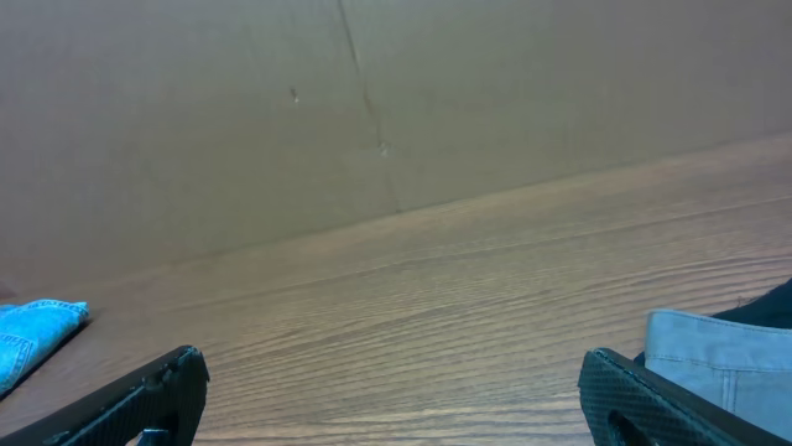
To grab the grey clothes at pixel (718, 353), do I steer left or right?
A) left
B) right
B) right
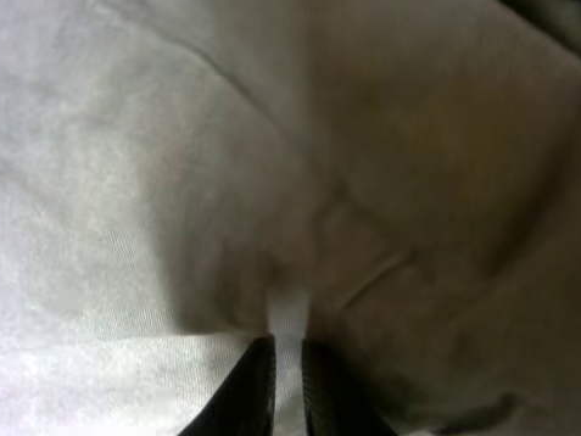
To grab the grey cloth at pixel (87, 180), do I steer left or right?
A) left
B) right
A) left
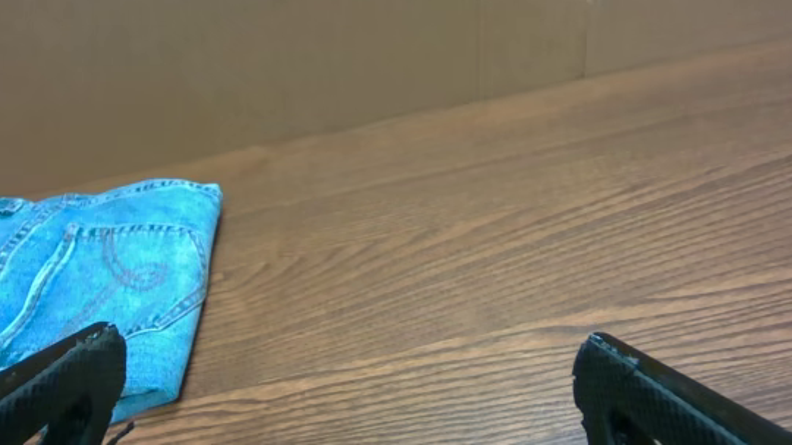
To grab the jeans at pixel (46, 290), do I steer left or right?
A) right
B) left
B) left
